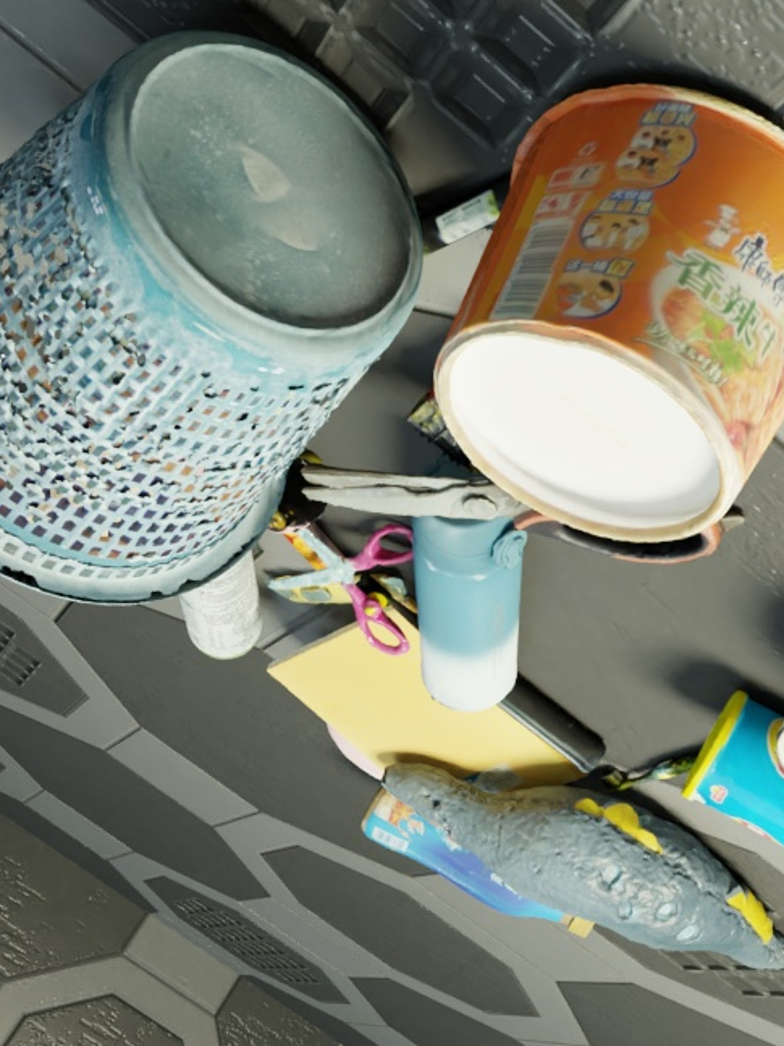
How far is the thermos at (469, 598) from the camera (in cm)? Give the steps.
Opposite edges: (469, 520), (469, 712)
Real span parallel to the image plane ≈ 11.4 cm
Span in the image = 712 - 520 = 192 px
Focal length ≈ 1480 px
Distance from the camera = focal length · real span / span in the image = 1480 · 11.4 / 192 = 87.9 cm
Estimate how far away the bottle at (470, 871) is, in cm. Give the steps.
Opposite edges: (373, 800), (584, 936)
Real span parallel to the image plane ≈ 21.9 cm
Span in the image = √((584 - 373)² + (936 - 800)²) = 251 px
Distance from the camera = focal length · real span / span in the image = 1480 · 21.9 / 251 = 129.1 cm
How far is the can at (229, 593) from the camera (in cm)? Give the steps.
Opposite edges: (256, 531), (214, 659)
Real span parallel to the image plane ≈ 9.9 cm
Span in the image = √((256 - 214)² + (659 - 531)²) = 135 px
Distance from the camera = focal length · real span / span in the image = 1480 · 9.9 / 135 = 108.5 cm
